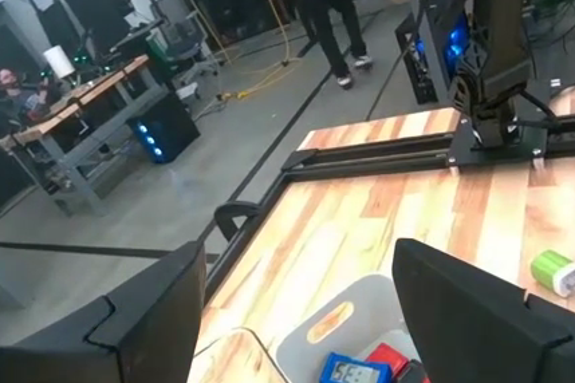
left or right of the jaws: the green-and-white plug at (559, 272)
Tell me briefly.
To line up with the green-and-white plug at (559, 272), the gripper must shift right.
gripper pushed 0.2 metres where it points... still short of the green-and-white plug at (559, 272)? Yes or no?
yes
